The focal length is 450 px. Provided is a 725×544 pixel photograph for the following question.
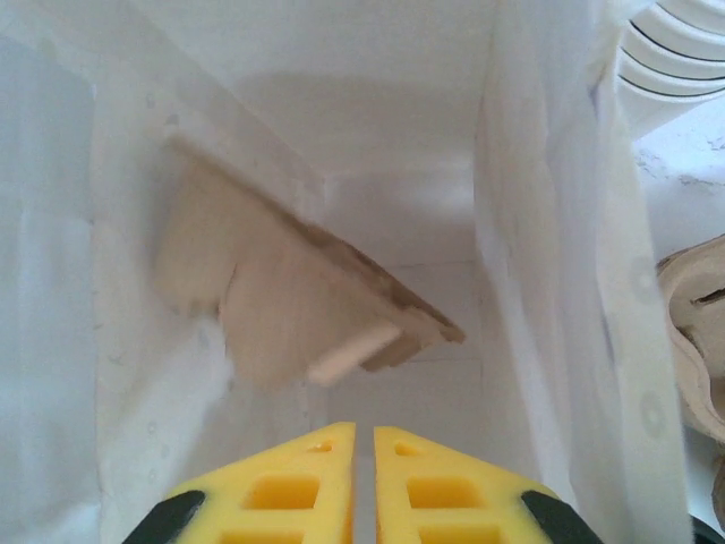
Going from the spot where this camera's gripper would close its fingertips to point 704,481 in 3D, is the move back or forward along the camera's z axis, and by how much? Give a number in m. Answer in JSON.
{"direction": "forward", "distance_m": 0.169}

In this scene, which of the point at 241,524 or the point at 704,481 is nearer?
the point at 241,524

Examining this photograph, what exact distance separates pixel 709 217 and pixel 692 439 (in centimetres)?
14.2

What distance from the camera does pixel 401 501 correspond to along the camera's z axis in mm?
62

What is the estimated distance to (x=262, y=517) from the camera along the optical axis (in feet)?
0.19

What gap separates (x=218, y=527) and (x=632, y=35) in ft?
0.69

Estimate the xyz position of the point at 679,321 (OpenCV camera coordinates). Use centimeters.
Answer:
(17.4, 2.5, 24.4)

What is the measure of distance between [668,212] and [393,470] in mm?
307

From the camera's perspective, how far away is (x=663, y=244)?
0.963 feet

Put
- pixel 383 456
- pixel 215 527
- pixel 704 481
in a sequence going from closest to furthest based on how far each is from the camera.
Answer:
pixel 215 527 < pixel 383 456 < pixel 704 481

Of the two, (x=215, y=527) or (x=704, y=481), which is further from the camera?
(x=704, y=481)

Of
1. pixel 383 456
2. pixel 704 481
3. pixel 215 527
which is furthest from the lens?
pixel 704 481

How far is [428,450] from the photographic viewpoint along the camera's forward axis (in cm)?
7.8

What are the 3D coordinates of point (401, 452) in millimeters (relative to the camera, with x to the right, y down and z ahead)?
(7, 32, 79)

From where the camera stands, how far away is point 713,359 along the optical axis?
0.25m

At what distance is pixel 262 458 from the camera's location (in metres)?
0.07

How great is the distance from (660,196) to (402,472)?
307 millimetres

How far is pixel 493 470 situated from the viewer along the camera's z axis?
7.0cm

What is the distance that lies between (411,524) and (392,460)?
0.02 m

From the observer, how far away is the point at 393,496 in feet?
0.21

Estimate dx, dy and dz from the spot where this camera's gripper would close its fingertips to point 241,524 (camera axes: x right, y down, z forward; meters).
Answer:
(-0.016, -0.003, -0.035)

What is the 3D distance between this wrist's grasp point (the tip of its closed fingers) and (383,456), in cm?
1.8

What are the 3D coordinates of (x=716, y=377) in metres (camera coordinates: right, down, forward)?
(0.196, 0.057, 0.246)

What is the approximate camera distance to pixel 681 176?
0.962 feet

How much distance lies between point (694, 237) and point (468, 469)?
0.30 meters

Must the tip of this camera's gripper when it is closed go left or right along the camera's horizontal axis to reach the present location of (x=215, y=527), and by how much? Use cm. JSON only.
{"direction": "left", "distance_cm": 1.9}

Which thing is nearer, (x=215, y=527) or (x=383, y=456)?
(x=215, y=527)
